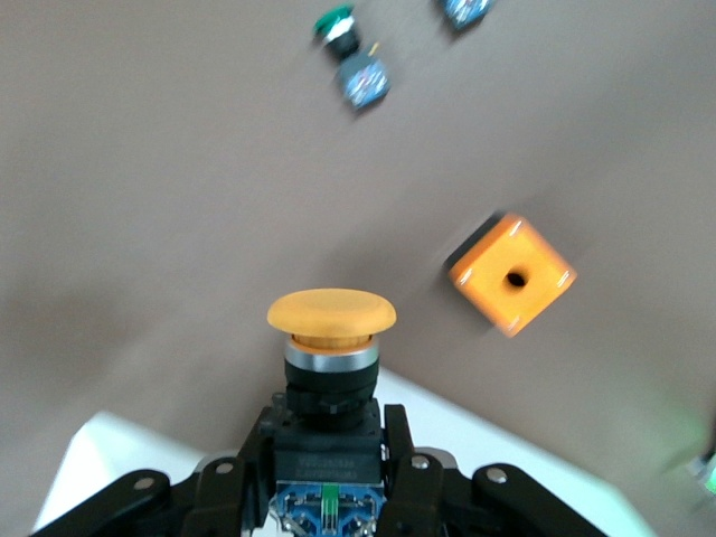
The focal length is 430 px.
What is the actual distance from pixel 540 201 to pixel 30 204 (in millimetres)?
502

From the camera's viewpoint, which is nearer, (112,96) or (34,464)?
(112,96)

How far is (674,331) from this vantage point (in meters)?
0.459

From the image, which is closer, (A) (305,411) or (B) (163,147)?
(A) (305,411)

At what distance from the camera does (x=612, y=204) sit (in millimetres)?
422

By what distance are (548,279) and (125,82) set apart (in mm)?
422

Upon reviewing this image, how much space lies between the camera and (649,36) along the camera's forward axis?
38.2 centimetres

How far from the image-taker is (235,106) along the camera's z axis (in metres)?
0.399

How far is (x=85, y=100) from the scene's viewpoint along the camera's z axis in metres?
0.398

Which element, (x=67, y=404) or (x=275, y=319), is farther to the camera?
(x=67, y=404)

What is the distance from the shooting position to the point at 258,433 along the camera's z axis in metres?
0.137

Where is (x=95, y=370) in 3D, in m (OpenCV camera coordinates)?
(-0.291, 0.111, 0.471)

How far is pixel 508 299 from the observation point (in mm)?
383

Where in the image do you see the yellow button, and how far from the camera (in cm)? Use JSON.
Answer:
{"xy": [331, 311], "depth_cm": 13.1}

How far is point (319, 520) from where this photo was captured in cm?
13.3

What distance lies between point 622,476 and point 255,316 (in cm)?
46.8

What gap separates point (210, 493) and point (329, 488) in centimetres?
4.1

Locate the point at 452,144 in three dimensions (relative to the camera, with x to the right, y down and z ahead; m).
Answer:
(0.087, -0.118, 0.408)
